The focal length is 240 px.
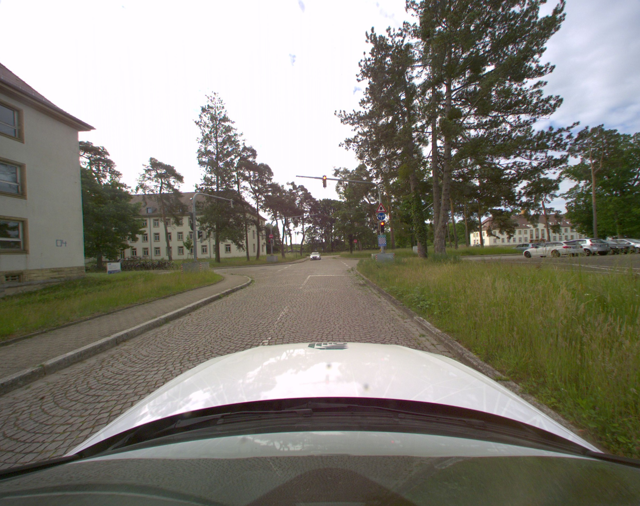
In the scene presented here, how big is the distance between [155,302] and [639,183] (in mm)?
104046

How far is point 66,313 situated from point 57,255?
16.7m

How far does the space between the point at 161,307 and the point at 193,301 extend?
0.91 m

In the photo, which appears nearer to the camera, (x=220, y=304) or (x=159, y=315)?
(x=159, y=315)

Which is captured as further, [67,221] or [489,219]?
[489,219]

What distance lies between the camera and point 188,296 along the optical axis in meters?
8.73

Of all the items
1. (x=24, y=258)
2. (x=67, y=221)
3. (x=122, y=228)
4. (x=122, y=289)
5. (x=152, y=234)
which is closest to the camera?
(x=122, y=289)

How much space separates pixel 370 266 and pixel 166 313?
34.8 ft

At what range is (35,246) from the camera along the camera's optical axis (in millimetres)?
15677

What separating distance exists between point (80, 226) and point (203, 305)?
1880 cm

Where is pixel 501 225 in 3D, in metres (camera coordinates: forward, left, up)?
(40.41, -29.84, 4.37)

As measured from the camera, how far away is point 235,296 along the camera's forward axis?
372 inches

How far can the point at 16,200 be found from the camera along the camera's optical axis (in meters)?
14.8

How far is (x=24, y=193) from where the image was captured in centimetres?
1525

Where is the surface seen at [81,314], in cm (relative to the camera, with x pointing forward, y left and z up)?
(594, 604, -155)

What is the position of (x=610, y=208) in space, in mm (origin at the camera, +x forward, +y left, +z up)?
(59326, -70959, 10528)

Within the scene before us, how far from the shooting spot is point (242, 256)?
58760 millimetres

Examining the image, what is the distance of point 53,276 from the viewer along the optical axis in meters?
16.6

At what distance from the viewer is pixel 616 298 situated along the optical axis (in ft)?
11.6

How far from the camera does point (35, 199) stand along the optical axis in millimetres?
15754

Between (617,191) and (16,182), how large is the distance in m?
101

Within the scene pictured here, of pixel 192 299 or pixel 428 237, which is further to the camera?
pixel 428 237

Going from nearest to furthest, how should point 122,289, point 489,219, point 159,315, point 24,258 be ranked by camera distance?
1. point 159,315
2. point 122,289
3. point 24,258
4. point 489,219
